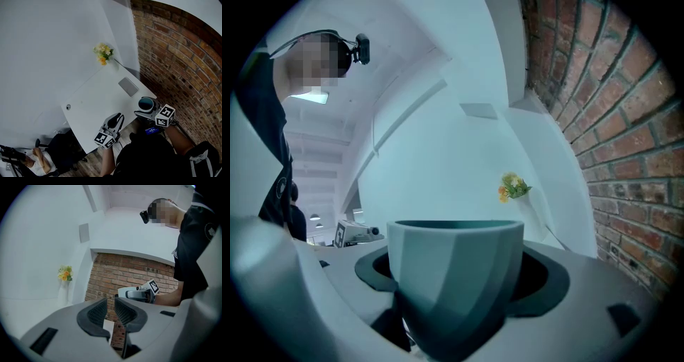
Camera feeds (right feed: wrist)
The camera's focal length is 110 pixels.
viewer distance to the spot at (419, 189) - 35.0 inches
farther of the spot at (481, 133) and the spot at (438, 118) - the spot at (438, 118)
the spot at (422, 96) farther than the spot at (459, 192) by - 5.1 inches
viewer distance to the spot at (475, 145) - 26.9 inches
